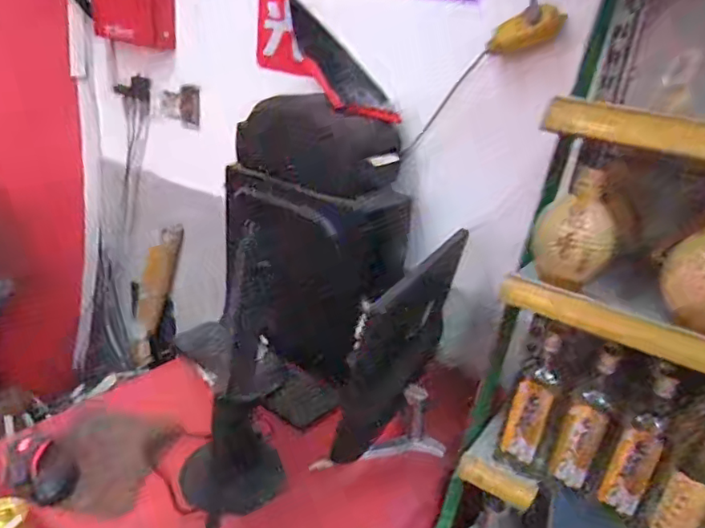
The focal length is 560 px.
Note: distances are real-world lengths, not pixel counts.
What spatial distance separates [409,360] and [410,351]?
0.097 ft

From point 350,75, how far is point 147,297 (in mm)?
1157

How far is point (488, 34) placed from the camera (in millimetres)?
1029

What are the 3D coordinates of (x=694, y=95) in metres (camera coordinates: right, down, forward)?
(0.428, -0.209, 0.703)

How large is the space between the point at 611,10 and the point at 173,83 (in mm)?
1212

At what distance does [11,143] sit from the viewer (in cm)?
186.0

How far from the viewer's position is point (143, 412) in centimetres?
101.9

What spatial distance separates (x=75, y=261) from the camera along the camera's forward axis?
2.063m

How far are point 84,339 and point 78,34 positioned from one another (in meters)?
1.068

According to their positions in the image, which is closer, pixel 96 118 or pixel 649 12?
pixel 649 12

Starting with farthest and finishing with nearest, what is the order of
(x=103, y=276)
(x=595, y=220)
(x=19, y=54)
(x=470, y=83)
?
(x=103, y=276) → (x=19, y=54) → (x=470, y=83) → (x=595, y=220)

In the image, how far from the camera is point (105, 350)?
2.097 meters

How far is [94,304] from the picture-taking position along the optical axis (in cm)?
208.6

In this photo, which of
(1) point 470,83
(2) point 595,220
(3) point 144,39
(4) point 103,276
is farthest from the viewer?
(4) point 103,276

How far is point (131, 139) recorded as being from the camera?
1.783 metres

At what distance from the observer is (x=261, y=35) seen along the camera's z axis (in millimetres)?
1403

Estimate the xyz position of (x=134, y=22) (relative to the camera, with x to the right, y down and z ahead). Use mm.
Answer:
(-599, -661, 1574)

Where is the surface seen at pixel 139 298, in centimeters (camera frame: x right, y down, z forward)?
(-76.1, 12.3, 201.9)

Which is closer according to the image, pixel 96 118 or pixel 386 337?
pixel 386 337

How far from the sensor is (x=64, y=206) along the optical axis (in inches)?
78.64

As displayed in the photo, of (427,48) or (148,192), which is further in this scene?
(148,192)

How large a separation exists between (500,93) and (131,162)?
1.247 meters

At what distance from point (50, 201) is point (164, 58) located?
0.737 metres
